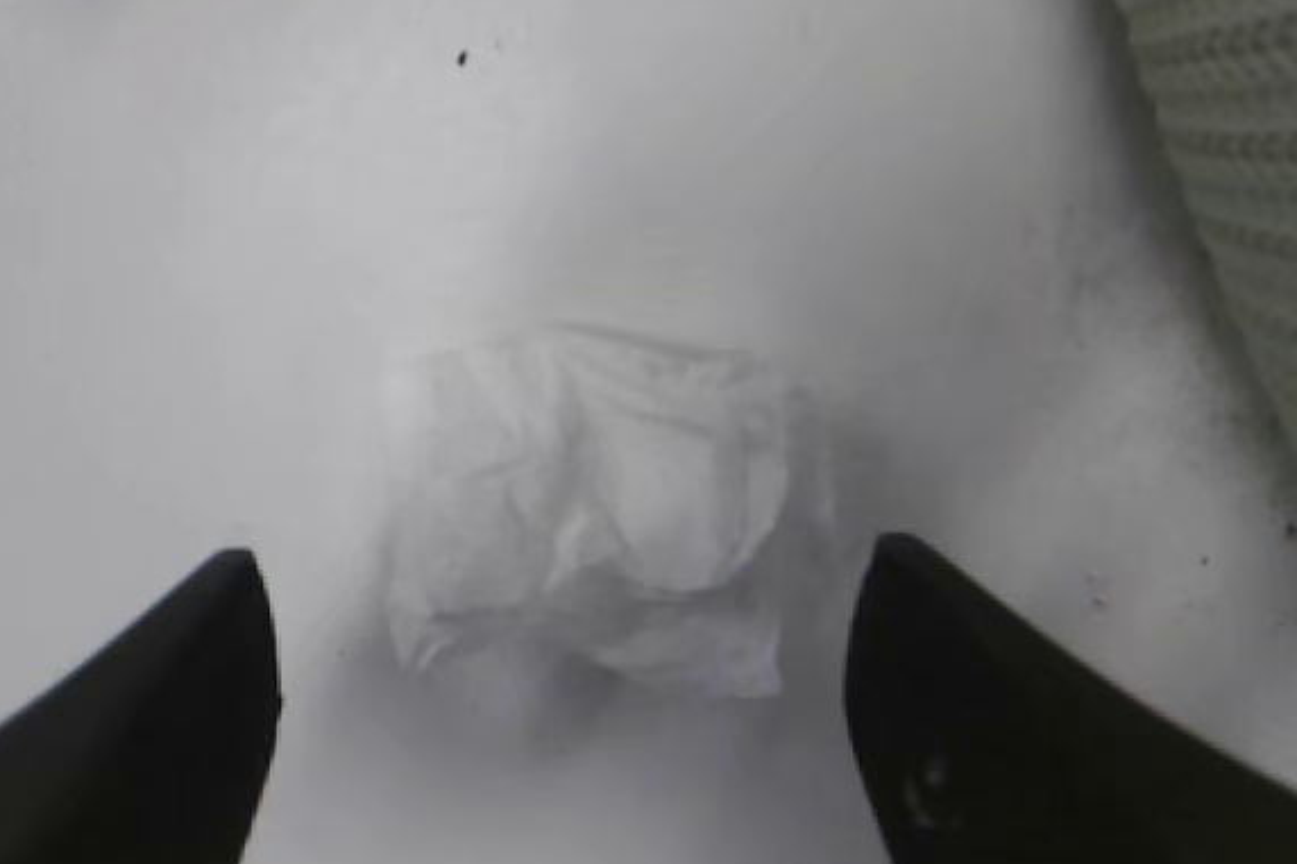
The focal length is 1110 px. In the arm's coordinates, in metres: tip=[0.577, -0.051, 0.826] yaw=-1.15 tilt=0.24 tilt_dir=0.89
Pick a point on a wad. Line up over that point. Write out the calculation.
Wad: at (592, 502)
Going straight down, the gripper lands at: (587, 541)
Error right in the image ≈ 0.000 m
Error up in the image ≈ 0.005 m
Image right, in the arm's axes = (cos(yaw), sin(yaw)) = (cos(-1.15), sin(-1.15)) = (0.408, -0.913)
Image up, in the arm's axes = (-sin(yaw), cos(yaw)) = (0.913, 0.408)
Move = error right × image right + error up × image up = 0.000 × (0.408, -0.913) + 0.005 × (0.913, 0.408) = (0.005, 0.002) m
Target = tip + move = (0.577, -0.051) + (0.005, 0.002) = (0.582, -0.049) m
Distance to move = √(0.005² + 0.002²) = 0.005 m
Lined up before the move (within 0.02 m)? 0.005 < 0.02, so yes
